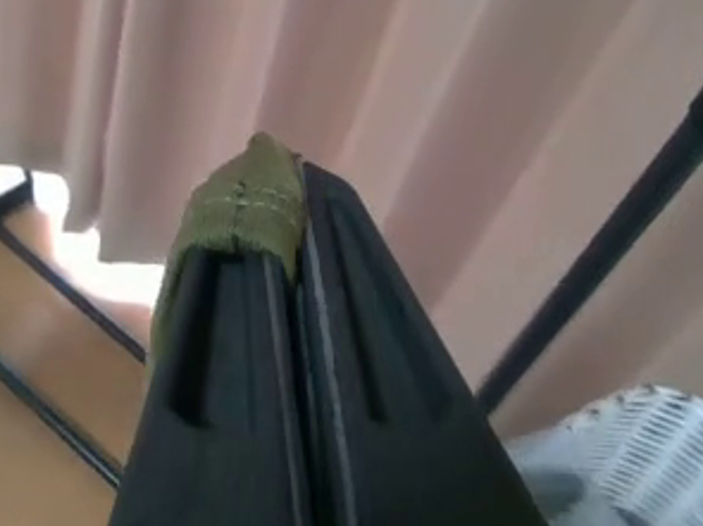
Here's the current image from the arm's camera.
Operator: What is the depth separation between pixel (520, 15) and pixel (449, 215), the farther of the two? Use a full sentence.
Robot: Depth-wise, pixel (449, 215) exceeds pixel (520, 15) by 159 millimeters.
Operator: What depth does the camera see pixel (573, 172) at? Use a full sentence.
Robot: The camera is separated from pixel (573, 172) by 747 millimeters.
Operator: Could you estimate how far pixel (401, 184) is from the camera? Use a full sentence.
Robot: The estimated depth of pixel (401, 184) from the camera is 829 millimeters.
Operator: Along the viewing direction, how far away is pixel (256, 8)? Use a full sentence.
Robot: The depth at pixel (256, 8) is 759 millimeters.
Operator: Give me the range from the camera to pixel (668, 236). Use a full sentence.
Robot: Pixel (668, 236) has a depth from the camera of 751 millimeters.
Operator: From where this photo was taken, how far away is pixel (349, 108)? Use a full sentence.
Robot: The camera sees pixel (349, 108) at a depth of 801 millimeters.
